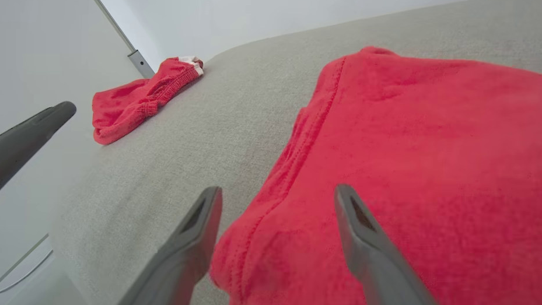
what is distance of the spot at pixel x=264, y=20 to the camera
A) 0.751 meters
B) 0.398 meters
A
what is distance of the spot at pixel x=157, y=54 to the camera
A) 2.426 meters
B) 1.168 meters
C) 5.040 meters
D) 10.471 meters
B
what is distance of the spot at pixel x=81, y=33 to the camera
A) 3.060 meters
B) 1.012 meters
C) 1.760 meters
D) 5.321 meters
B
